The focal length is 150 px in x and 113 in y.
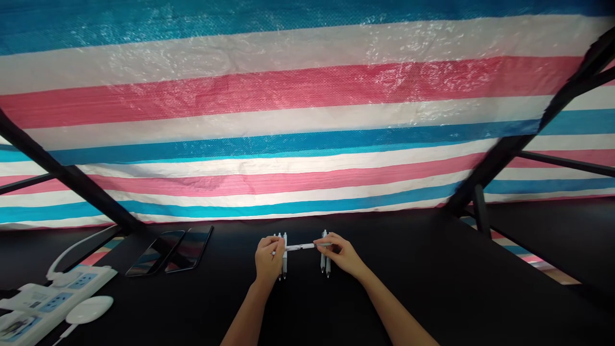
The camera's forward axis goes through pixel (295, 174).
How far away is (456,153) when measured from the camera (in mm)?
394

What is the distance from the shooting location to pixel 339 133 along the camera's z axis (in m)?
0.306

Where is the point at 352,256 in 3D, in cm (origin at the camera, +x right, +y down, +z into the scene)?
(12.6, 24.3, 33.6)

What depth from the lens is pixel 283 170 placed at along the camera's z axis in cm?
37.0

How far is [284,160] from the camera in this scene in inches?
13.83

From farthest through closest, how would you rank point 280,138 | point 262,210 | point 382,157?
point 262,210, point 382,157, point 280,138

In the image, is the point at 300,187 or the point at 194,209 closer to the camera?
the point at 300,187

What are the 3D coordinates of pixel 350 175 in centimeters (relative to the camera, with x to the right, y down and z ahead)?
(14.1, 0.8, 38.8)

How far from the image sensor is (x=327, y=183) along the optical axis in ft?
1.299

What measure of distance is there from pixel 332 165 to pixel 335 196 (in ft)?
0.438

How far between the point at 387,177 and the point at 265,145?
1.111 ft

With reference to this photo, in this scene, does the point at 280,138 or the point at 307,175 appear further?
the point at 307,175

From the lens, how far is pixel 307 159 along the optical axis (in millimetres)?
344

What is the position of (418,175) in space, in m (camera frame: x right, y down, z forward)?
(0.346, 0.008, 0.425)

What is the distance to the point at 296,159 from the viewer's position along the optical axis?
34.7 cm

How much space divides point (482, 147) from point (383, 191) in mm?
296

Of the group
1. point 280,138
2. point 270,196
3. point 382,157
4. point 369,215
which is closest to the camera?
point 280,138

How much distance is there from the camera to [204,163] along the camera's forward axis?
371mm

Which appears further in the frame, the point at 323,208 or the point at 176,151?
the point at 323,208

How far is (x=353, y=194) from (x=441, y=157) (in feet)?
0.825

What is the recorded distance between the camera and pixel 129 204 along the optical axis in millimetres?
508

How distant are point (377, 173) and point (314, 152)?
0.650 feet

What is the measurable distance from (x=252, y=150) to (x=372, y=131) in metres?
0.251
